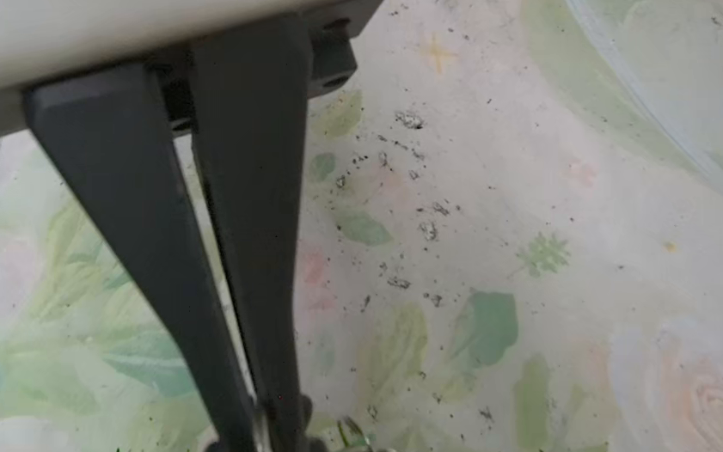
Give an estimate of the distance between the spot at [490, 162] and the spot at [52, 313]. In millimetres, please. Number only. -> 266
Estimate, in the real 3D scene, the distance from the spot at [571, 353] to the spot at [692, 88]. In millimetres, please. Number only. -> 233
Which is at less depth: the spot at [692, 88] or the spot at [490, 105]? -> spot at [490, 105]
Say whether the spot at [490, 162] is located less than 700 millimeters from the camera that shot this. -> yes
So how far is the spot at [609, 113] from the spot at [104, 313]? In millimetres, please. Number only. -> 347
